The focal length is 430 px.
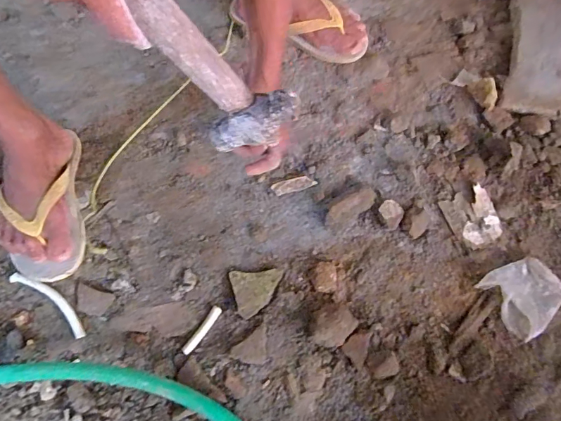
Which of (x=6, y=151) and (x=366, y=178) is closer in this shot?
(x=6, y=151)

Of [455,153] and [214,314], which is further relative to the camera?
[455,153]

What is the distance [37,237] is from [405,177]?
1.617ft

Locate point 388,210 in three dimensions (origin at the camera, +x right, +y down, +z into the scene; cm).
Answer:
(14.4, 0.1, 57.5)

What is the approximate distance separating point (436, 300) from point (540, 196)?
226mm

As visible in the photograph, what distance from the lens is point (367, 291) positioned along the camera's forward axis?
55.4 centimetres

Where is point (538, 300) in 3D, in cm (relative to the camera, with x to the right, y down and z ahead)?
(31.5, 11.1, 53.1)

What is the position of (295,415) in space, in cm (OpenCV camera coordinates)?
(1.7, 23.4, 48.8)

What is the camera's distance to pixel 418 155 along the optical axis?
637 mm

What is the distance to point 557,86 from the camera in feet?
2.20

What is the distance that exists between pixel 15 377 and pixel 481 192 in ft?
2.04

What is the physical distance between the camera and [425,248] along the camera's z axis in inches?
22.84

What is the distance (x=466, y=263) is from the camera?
56.6 cm

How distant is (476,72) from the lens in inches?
27.43

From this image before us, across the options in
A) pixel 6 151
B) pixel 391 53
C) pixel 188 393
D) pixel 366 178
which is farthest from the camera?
pixel 391 53

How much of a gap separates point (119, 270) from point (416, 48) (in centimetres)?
58.5

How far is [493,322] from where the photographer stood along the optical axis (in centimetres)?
53.5

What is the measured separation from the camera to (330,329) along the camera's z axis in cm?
50.2

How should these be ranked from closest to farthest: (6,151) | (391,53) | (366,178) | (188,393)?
1. (188,393)
2. (6,151)
3. (366,178)
4. (391,53)

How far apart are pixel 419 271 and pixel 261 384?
248mm

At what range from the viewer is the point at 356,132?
65.9 cm

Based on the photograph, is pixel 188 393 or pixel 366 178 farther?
pixel 366 178

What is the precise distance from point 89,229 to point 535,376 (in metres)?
0.58
